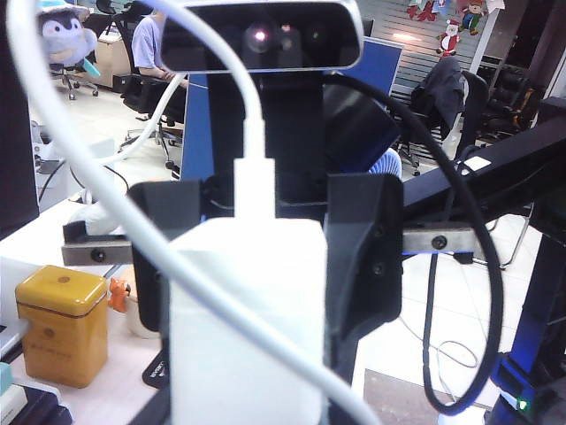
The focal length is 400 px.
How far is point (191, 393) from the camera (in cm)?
8.1
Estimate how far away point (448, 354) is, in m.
1.761
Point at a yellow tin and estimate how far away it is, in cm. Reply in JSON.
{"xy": [59, 300], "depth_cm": 45.1}
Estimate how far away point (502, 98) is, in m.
4.137
